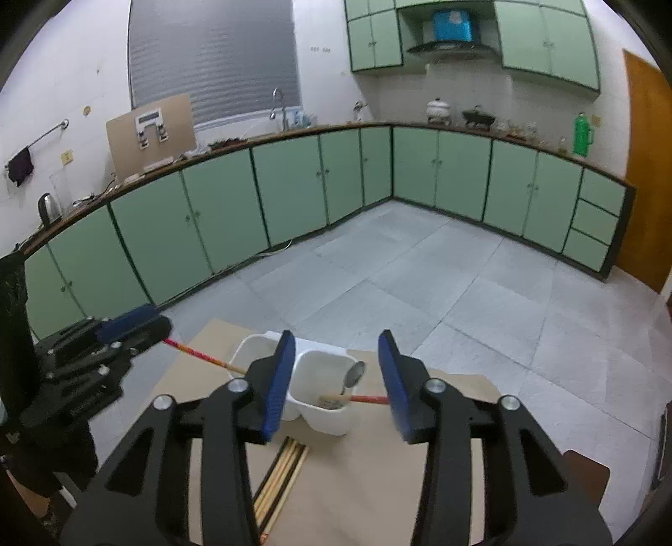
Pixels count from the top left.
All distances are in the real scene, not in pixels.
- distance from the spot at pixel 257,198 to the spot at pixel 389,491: 1.57 m
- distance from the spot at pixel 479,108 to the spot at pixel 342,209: 1.51 m
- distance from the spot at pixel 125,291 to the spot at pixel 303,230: 1.28 m
